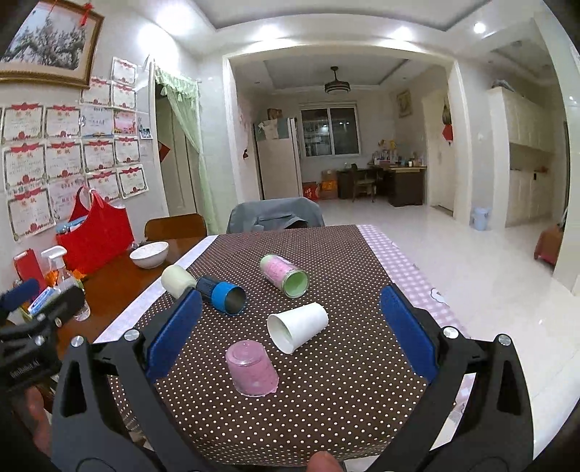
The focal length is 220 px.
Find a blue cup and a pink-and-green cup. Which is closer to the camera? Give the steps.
Blue cup: pixel (222, 293), depth ≈ 43.0 cm
Pink-and-green cup: pixel (284, 275), depth ≈ 48.0 cm
Compare the depths: 43.0 < 48.0
Answer: blue cup
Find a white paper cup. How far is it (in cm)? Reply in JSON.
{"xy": [297, 326], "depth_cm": 32.4}
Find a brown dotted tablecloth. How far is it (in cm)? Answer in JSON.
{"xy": [326, 399], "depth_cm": 23.5}
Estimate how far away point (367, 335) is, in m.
0.35
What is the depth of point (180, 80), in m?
1.75
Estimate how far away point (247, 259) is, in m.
0.72
